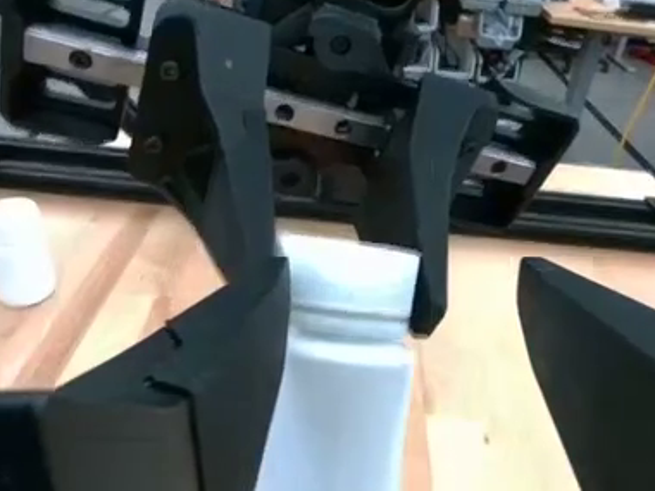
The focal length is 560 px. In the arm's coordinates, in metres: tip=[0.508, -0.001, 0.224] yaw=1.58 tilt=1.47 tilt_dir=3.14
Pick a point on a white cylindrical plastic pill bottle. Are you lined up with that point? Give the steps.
White cylindrical plastic pill bottle: at (342, 354)
Spot straight below the gripper: (392, 329)
Offset right in the picture ≈ -0.010 m
Offset up in the picture ≈ -0.004 m
Picture right, in the arm's axes = (cos(yaw), sin(yaw)) = (cos(1.58), sin(1.58)) = (-0.009, 1.000)
Picture up, in the arm's axes = (-sin(yaw), cos(yaw)) = (-1.000, -0.009)
Move = offset right × picture right + offset up × picture up = -0.010 × (-0.009, 1.000) + (-0.004) × (-1.000, -0.009) = (0.004, -0.010) m
Goal = tip + move = (0.508, -0.001) + (0.004, -0.010) = (0.512, -0.011) m
Distance to move = √(0.004² + (-0.010)²) = 0.011 m
Lined up (within 0.02 m)? 0.011 < 0.02, so yes
